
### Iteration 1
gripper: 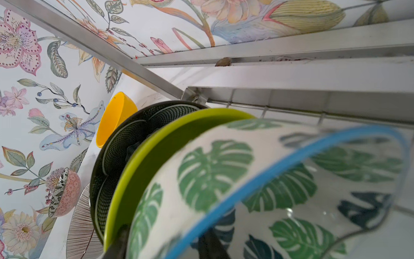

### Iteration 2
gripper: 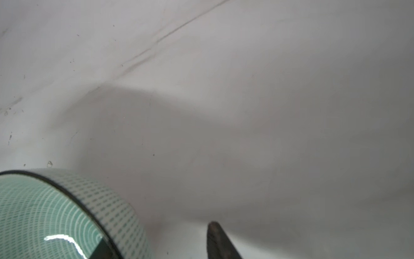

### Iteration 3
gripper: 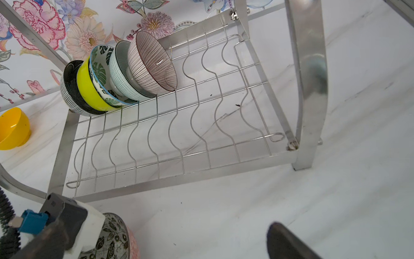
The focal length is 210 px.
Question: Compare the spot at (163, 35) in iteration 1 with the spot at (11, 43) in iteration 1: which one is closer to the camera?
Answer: spot at (163, 35) in iteration 1

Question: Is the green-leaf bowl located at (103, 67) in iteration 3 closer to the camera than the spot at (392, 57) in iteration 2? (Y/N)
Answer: N

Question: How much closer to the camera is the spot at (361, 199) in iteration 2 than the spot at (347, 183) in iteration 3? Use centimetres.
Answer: 18.0

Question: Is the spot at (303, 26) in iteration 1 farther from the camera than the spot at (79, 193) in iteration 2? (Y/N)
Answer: Y

